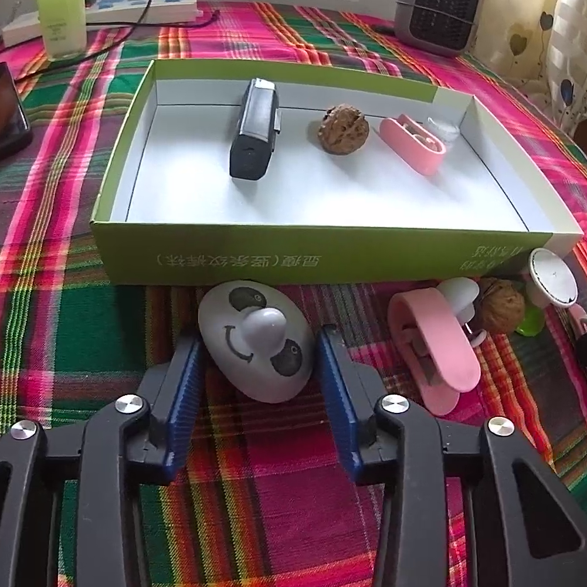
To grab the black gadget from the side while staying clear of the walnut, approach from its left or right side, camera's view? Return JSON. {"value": "left"}
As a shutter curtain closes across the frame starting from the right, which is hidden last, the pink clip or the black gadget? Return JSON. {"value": "the black gadget"}
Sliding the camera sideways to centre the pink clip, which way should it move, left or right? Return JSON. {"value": "right"}
